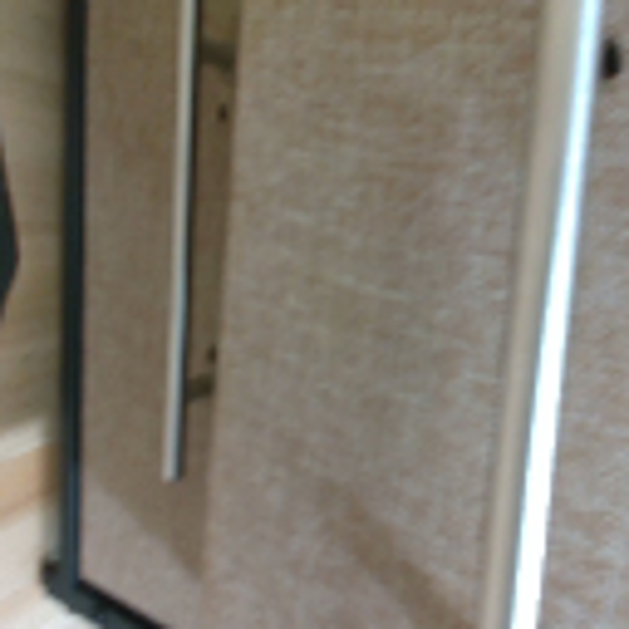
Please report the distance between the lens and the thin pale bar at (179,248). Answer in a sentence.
Relative to the camera, the thin pale bar at (179,248) sits at a depth of 37.2 centimeters.

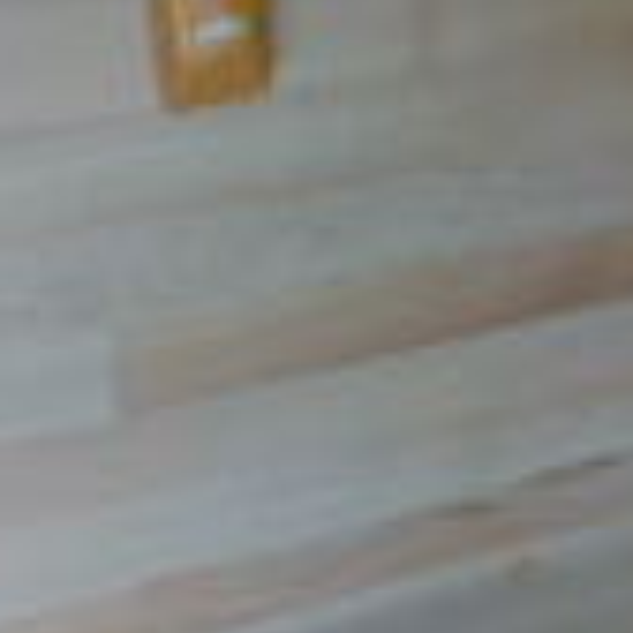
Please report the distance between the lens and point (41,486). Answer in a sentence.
Relative to the camera, point (41,486) sits at a depth of 45.8 centimeters.

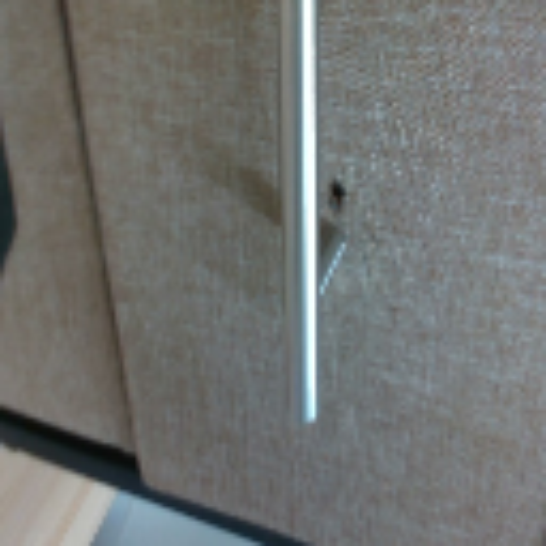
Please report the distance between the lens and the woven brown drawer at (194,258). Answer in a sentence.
Relative to the camera, the woven brown drawer at (194,258) sits at a depth of 24.8 centimeters.

